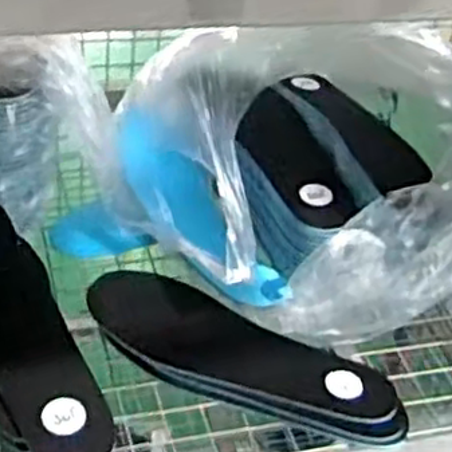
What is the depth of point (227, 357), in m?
0.658
